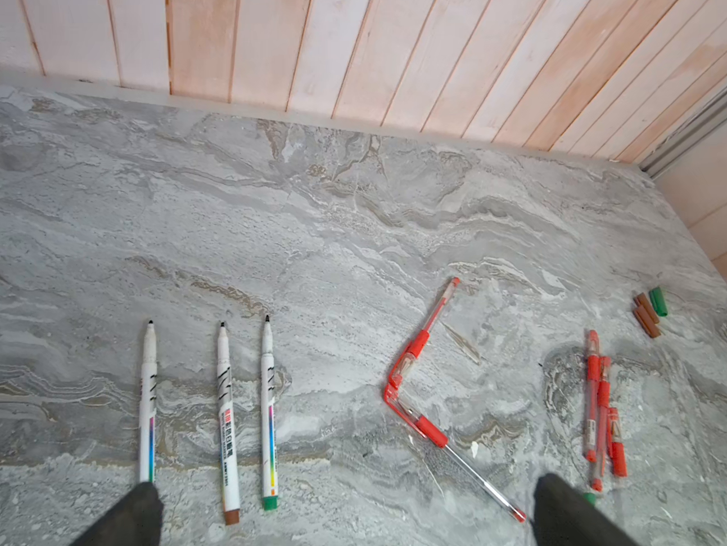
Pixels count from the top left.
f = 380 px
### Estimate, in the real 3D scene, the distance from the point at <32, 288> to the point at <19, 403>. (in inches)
About 3.1 inches.

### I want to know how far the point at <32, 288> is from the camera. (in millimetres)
About 265 millimetres.

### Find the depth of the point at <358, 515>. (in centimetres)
About 27.3 centimetres.

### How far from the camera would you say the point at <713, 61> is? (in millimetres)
About 648 millimetres.

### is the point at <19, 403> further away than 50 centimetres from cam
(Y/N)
N.

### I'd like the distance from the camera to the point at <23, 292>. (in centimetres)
About 26.1 centimetres.

